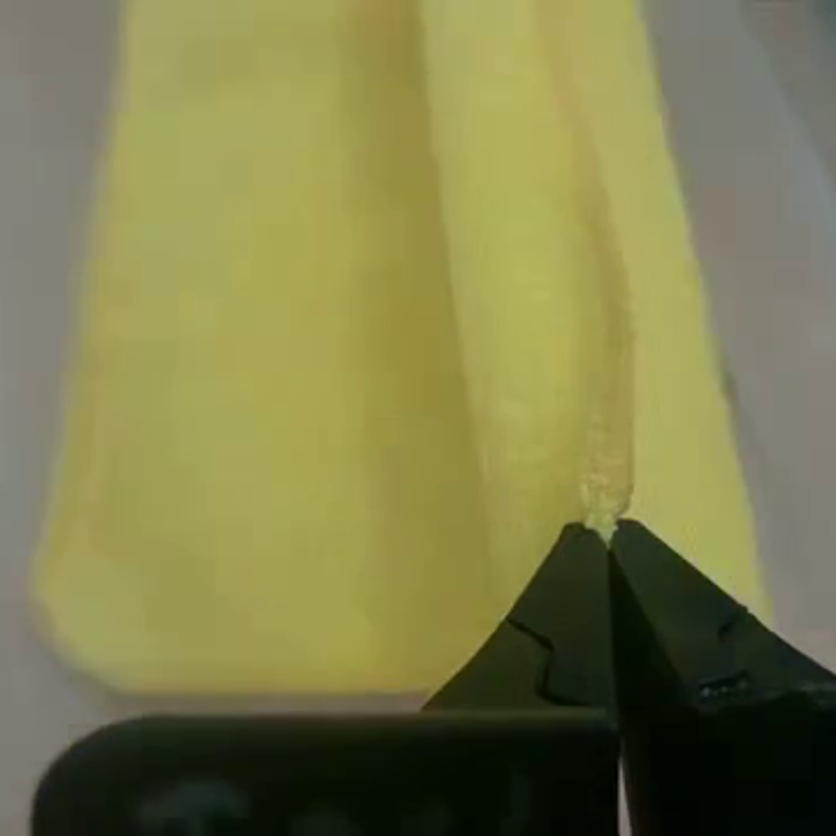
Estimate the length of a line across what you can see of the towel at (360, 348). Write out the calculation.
Physical size ~ 16.9 cm
Opposite edges: (77, 348), (714, 348)
Apparent size = 714 - 77 = 637 px
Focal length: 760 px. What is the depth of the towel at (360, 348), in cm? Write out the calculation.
Depth = focal length * physical size / apparent size = 760 * 16.9 / 637 = 20.2 cm
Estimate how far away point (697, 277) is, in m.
0.233
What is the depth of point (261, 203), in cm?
20.7
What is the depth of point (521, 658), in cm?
6.6
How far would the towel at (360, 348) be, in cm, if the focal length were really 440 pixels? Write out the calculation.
Depth = focal length * physical size / apparent size = 440 * 16.9 / 637 = 11.7 cm
